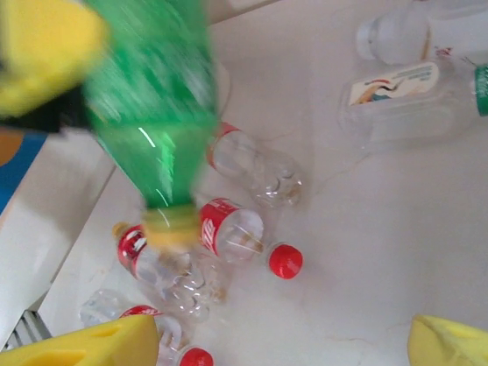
To put the bottle located at (151, 95) at the image centre by turning the camera, should the camera turn left or right?
=> Left.
Between the claim that the bottle located at (151, 95) is further left than the cap located at (285, 260) and the claim that the cap located at (285, 260) is further left than the bottle located at (151, 95), which is mistaken, the second claim or the first claim?
=> The second claim.
Viewing this photo on a small screen that starts at the top and scrolls down, which of the bottle located at (151, 95) or the cap located at (285, 260) comes into view last?
=> The cap.
Which has less clearance from the photo's bottom edge, the bottle located at (151, 95) or the cap located at (285, 260)?
=> The cap.
